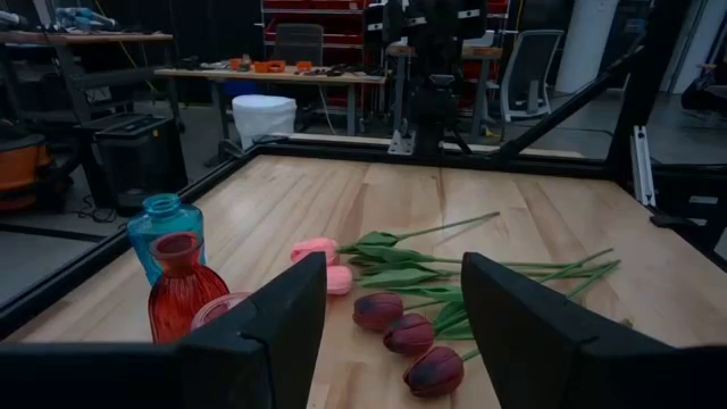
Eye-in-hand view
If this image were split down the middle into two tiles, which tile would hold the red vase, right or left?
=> left
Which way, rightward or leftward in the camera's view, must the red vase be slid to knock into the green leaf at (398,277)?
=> rightward
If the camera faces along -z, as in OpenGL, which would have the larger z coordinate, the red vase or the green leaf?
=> the red vase
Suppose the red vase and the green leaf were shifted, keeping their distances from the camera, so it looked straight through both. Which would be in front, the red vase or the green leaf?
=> the red vase
